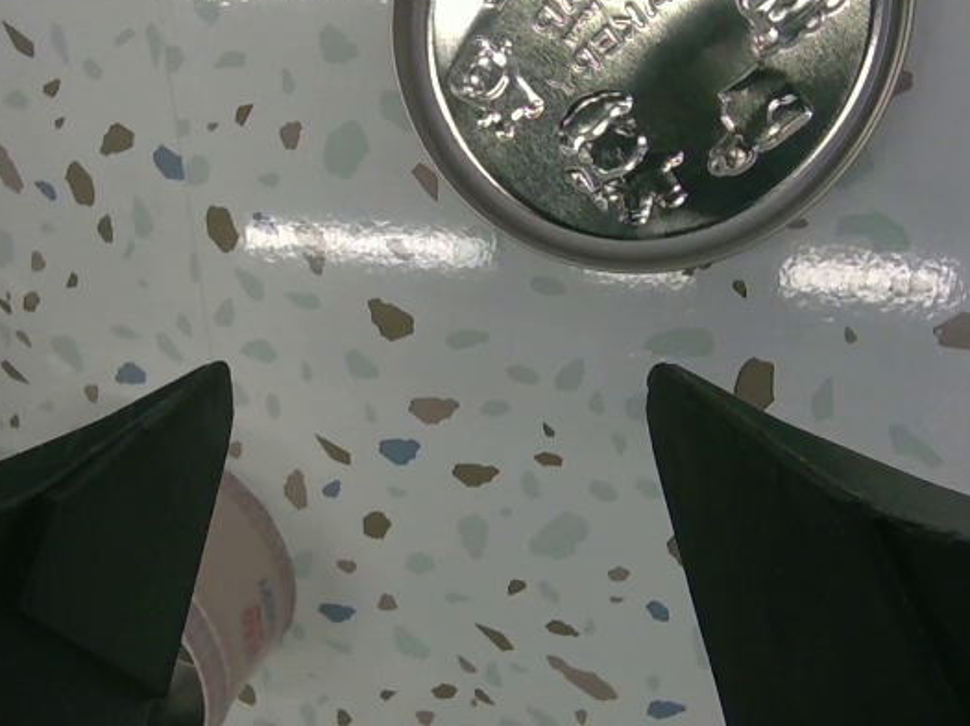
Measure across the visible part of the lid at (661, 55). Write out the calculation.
Real size ≈ 14.0 cm
Edges: (396, 55), (902, 55)
Size in the image = 902 - 396 = 506 px
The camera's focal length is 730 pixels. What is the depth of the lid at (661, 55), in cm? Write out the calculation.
Depth = focal length · real size / size in the image = 730 · 14.0 / 506 = 20.2 cm
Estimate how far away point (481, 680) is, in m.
0.321
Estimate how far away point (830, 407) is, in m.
0.227
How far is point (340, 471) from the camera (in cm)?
30.8
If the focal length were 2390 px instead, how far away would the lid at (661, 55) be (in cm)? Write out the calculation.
Depth = focal length · real size / size in the image = 2390 · 14.0 / 506 = 66.1 cm
